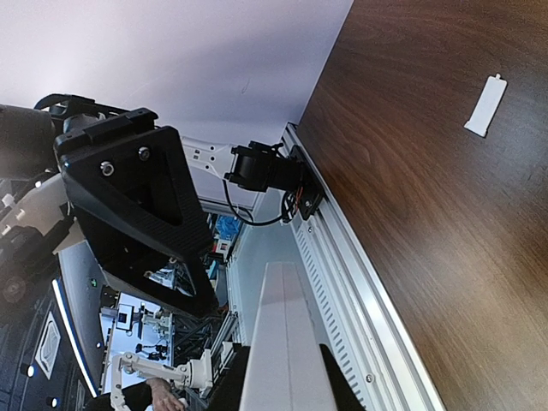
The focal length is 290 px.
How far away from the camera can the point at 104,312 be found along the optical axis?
3.005m

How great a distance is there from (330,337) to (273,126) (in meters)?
0.510

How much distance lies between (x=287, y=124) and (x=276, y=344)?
2.214 ft

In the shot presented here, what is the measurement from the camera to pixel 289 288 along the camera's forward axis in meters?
0.128

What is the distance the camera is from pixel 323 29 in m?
0.576

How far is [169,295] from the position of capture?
5.51 inches

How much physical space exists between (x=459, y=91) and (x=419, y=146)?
8.2cm

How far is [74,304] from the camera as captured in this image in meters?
3.941

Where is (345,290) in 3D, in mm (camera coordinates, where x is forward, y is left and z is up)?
(377, -92, -118)

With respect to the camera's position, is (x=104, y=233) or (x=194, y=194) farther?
(x=104, y=233)

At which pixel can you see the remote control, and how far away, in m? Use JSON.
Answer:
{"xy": [487, 105], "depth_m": 0.220}

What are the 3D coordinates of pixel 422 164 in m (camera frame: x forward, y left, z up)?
(0.297, -0.162, 0.043)

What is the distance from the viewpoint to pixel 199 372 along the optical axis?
2.801ft

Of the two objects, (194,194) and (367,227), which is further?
(367,227)

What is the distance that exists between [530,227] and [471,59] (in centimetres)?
18.9

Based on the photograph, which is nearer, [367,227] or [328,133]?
[367,227]

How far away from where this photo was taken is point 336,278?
403 mm

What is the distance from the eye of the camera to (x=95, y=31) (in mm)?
494
